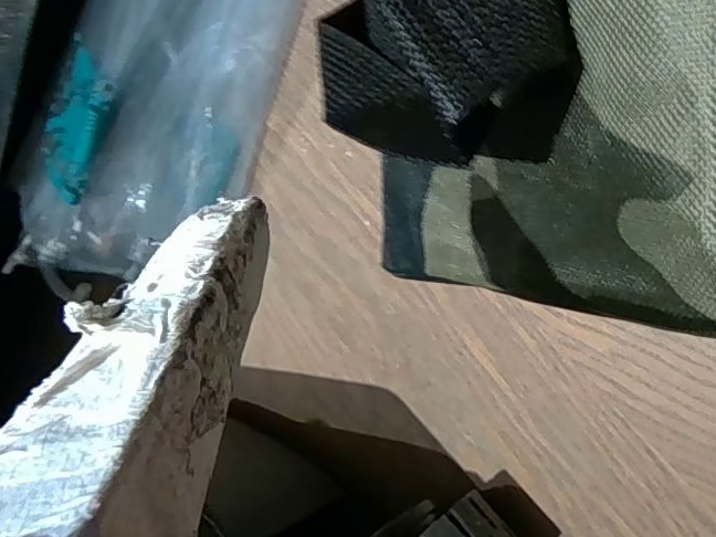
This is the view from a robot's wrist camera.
The spot at x=431, y=231 has a depth from the camera of 20.1 centimetres.
The distance from the camera to the spot at x=298, y=444 is 56.7 centimetres.
The estimated depth of the spot at x=154, y=107 from the camera is 49.2 centimetres.
Relative to the camera, the spot at x=309, y=224 sits at a depth of 49.5 centimetres.
The camera is separated from the spot at x=233, y=136 by 49.4 centimetres.
In this image, the depth of the spot at x=664, y=516 is roughly 36.4 centimetres.
